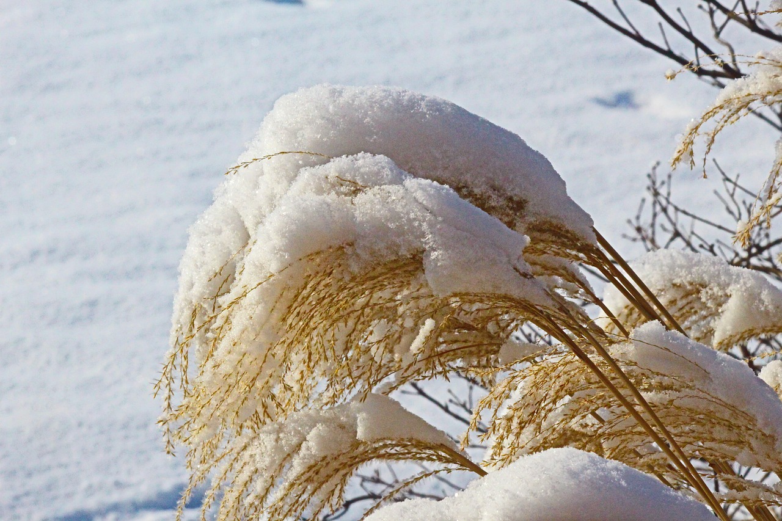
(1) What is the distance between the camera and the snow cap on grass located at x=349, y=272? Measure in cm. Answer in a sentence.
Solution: The snow cap on grass located at x=349, y=272 lies at roughly 60.5 cm from the camera.
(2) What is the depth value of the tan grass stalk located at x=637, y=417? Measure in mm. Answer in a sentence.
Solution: The distance between the lens and the tan grass stalk located at x=637, y=417 is 648 mm.
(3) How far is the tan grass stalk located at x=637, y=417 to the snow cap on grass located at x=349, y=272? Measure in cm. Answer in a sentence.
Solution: The distance of the tan grass stalk located at x=637, y=417 from the snow cap on grass located at x=349, y=272 is about 19.3 cm.
